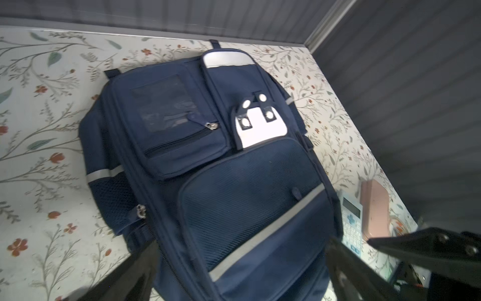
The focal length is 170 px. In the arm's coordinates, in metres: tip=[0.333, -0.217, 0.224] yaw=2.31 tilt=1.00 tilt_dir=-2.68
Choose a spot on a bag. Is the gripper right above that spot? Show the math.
Bag: at (208, 178)
Where the gripper would land: (202, 246)
Error right in the image: about 0.002 m
Error up in the image: about 0.070 m
Image right, in the arm's axes = (cos(yaw), sin(yaw)) = (cos(2.31), sin(2.31)) = (-0.674, 0.739)
Image up, in the arm's axes = (-sin(yaw), cos(yaw)) = (-0.739, -0.674)
Move = error right * image right + error up * image up = 0.002 * (-0.674, 0.739) + 0.070 * (-0.739, -0.674) = (-0.053, -0.046) m
New position = tip + move = (0.333, -0.217) + (-0.053, -0.046) = (0.280, -0.263) m
Length of the move = sqrt((-0.053)^2 + (-0.046)^2) = 0.070 m
Lined up (within 0.02 m)? 0.070 >= 0.02, so no
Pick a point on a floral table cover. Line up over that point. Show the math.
Floral table cover: at (62, 249)
Where the gripper would land: (202, 246)
Error right in the image: about -0.151 m
Error up in the image: about -0.003 m
Image right, in the arm's axes = (cos(yaw), sin(yaw)) = (cos(2.31), sin(2.31)) = (-0.674, 0.739)
Image up, in the arm's axes = (-sin(yaw), cos(yaw)) = (-0.739, -0.674)
Move = error right * image right + error up * image up = -0.151 * (-0.674, 0.739) + (-0.003) * (-0.739, -0.674) = (0.104, -0.110) m
New position = tip + move = (0.333, -0.217) + (0.104, -0.110) = (0.437, -0.327) m
Length of the move = sqrt(0.104^2 + (-0.110)^2) = 0.151 m
Already lined up (within 0.02 m)? 0.151 >= 0.02, so no
